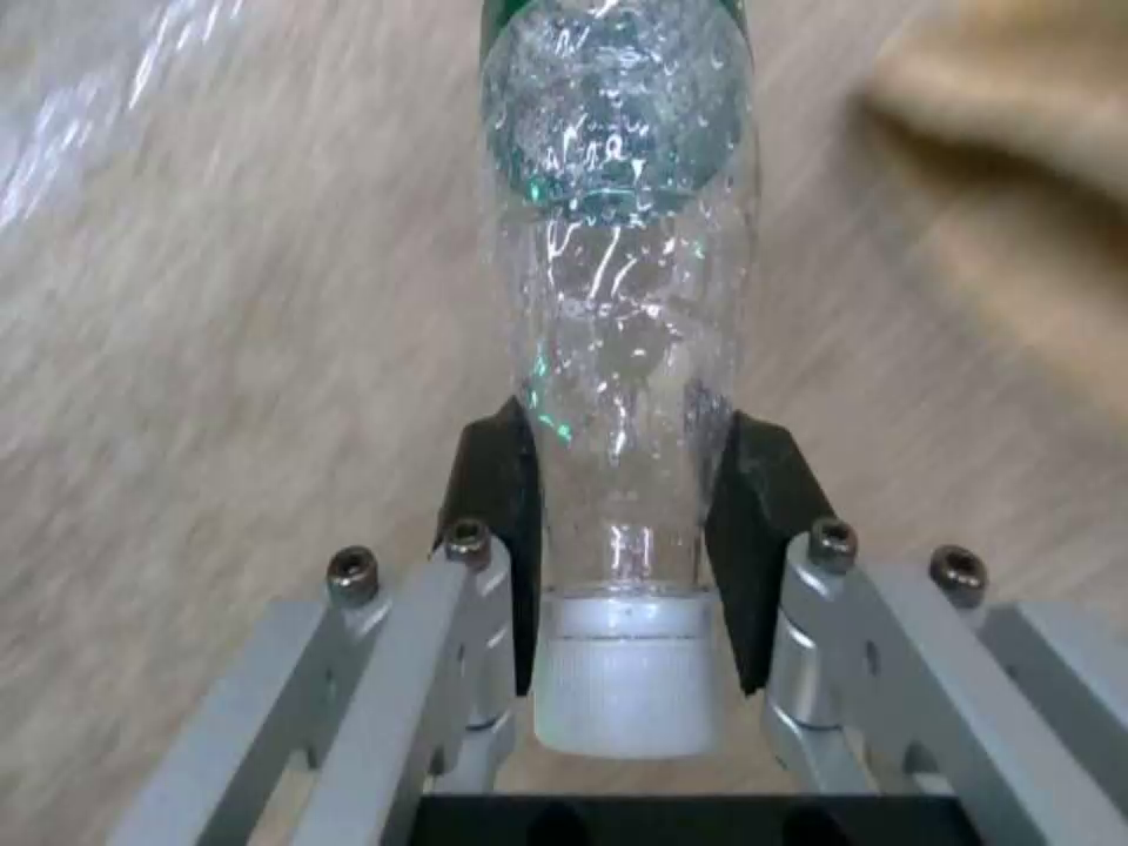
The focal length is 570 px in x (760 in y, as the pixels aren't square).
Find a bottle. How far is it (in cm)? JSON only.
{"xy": [636, 454], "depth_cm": 10.3}
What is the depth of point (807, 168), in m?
0.194
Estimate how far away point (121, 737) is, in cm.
16.3
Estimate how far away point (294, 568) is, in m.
0.172
